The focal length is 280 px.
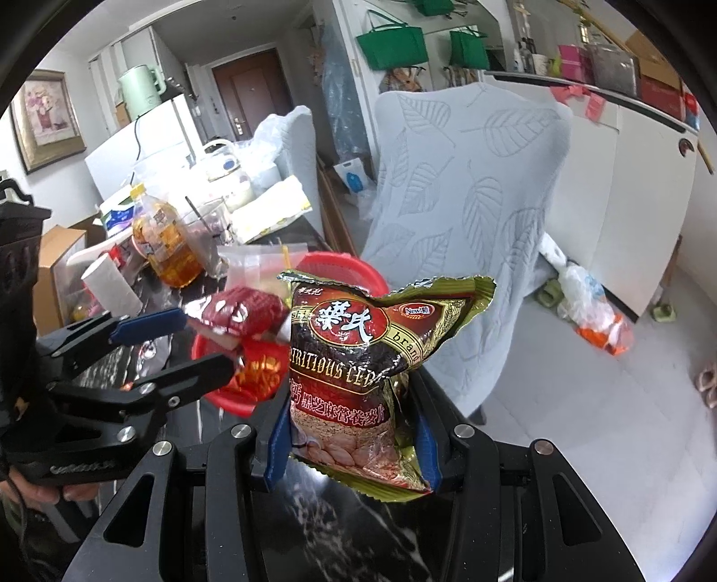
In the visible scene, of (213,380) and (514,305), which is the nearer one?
(213,380)

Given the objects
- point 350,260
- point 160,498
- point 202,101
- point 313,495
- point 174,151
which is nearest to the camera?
point 160,498

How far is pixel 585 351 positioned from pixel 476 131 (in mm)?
1046

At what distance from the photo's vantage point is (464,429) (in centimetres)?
7.3

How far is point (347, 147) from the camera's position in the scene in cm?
194.4

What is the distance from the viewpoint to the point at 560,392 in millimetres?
781

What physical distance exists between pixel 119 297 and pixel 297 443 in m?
0.49

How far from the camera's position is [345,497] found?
15.9cm

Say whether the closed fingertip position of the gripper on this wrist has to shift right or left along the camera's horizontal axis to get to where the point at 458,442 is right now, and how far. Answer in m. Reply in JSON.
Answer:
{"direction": "right", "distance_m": 0.029}

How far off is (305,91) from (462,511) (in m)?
3.65

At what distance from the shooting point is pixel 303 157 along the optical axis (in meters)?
0.58

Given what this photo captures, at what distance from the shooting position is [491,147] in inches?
12.93

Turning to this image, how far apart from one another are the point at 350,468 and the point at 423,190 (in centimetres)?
49.7

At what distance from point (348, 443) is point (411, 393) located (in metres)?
0.03

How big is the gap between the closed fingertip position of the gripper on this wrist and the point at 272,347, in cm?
8.2

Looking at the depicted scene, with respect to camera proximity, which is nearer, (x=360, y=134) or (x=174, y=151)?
(x=174, y=151)

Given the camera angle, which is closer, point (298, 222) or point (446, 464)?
point (446, 464)

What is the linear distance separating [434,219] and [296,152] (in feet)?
1.15

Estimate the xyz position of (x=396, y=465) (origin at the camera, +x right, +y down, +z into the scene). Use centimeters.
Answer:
(1.5, 5.5, 8.3)

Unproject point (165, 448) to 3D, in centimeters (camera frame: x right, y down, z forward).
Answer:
(-5.6, 4.3, 6.0)

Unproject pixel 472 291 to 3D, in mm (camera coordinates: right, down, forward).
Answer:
(40, -5, 86)

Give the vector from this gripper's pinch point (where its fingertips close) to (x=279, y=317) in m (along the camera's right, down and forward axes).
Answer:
(-0.055, -0.028, 0.071)

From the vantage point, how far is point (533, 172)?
0.28 metres

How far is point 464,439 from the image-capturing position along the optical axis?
2.72 inches

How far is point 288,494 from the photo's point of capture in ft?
0.55

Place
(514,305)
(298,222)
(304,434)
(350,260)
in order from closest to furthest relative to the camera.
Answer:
(304,434), (350,260), (514,305), (298,222)

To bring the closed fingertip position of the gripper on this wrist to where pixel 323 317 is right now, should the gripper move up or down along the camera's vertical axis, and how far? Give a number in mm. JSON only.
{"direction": "up", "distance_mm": 33}
